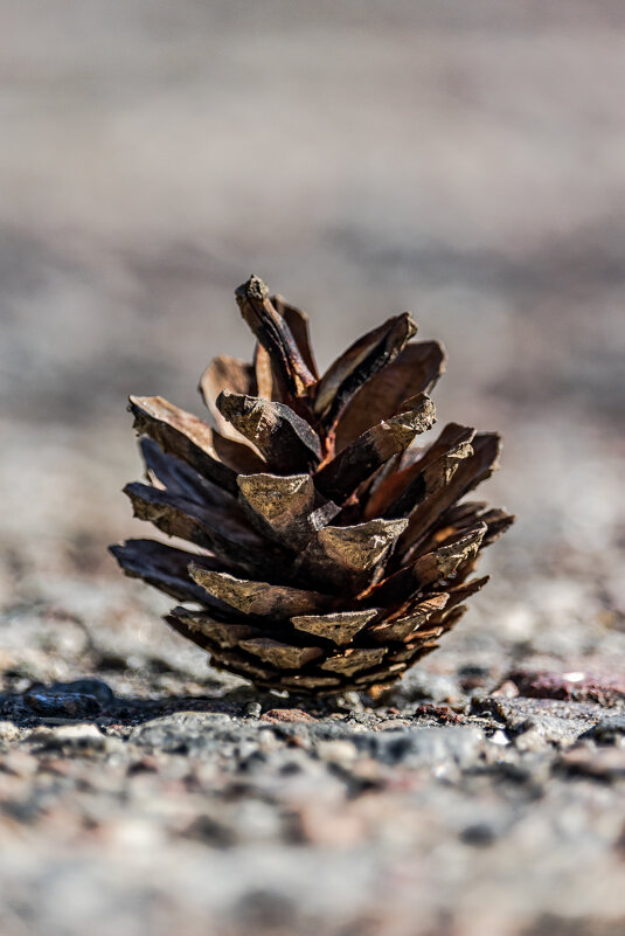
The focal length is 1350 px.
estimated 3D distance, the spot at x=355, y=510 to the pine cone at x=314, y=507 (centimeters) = 0.9
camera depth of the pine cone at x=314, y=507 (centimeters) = 14.8
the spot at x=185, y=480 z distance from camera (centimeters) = 16.2
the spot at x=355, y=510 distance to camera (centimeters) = 15.5
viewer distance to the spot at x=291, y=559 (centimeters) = 15.2
